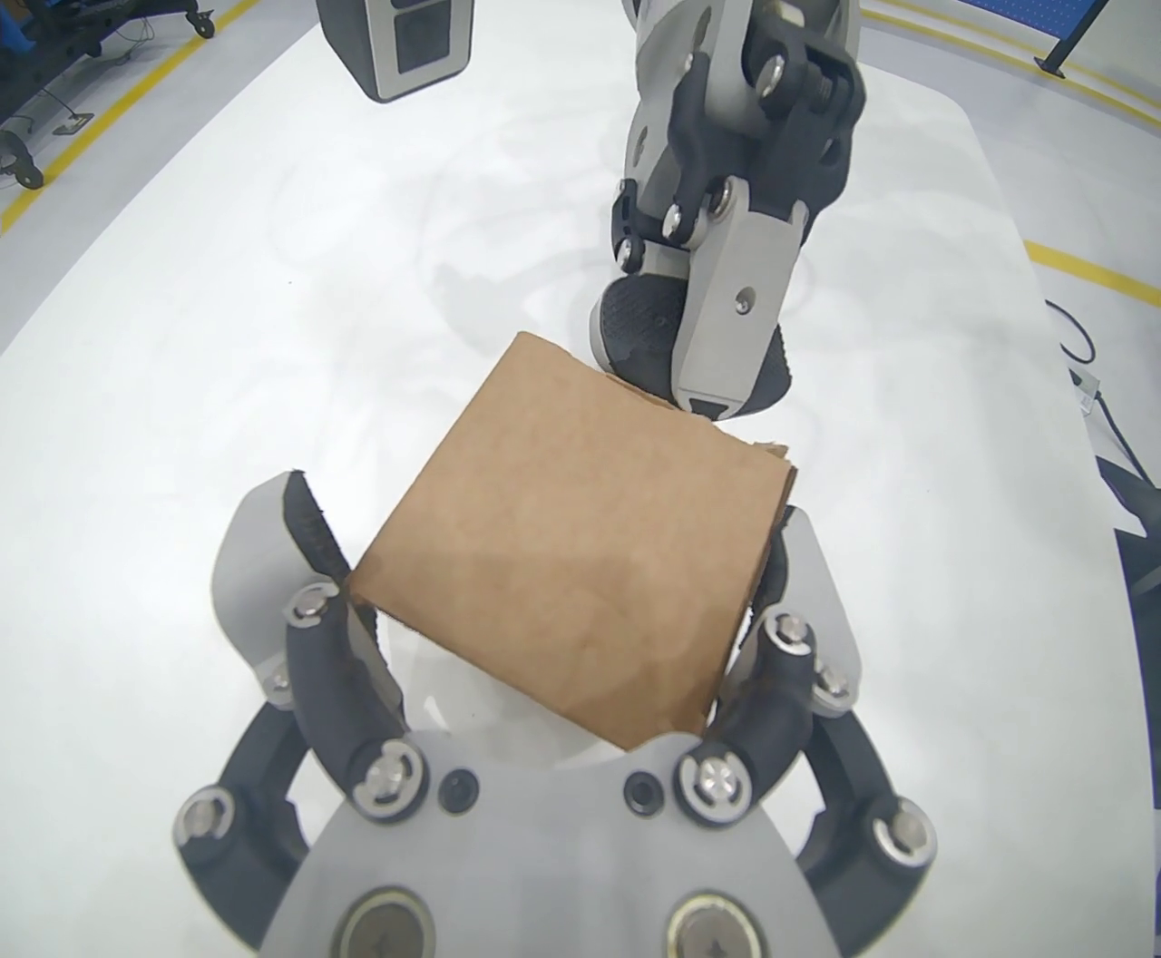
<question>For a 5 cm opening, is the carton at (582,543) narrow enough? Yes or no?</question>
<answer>No</answer>
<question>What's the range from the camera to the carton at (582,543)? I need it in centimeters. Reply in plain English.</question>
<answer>Depth: 10.1 cm.</answer>
